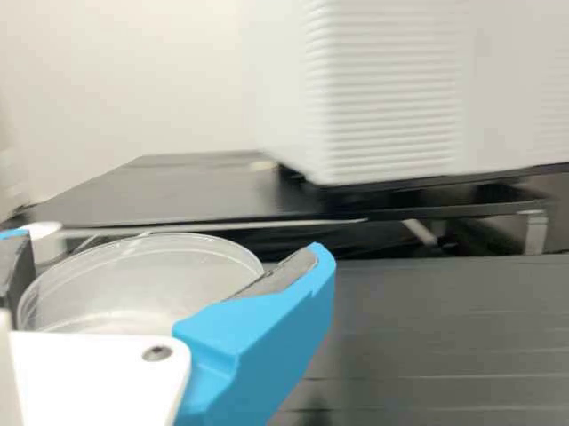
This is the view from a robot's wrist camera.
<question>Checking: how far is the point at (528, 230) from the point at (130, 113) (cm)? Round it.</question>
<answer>95 centimeters</answer>
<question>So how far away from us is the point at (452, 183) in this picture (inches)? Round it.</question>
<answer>Roughly 15 inches from the viewpoint.</answer>
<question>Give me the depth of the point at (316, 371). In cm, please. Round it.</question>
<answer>About 18 centimeters from the camera.</answer>
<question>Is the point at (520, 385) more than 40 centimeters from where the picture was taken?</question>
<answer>no</answer>
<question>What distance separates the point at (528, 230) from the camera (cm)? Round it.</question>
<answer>Depth: 43 centimeters.</answer>
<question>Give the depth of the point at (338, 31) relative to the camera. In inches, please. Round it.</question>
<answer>It's roughly 12 inches from the lens.</answer>
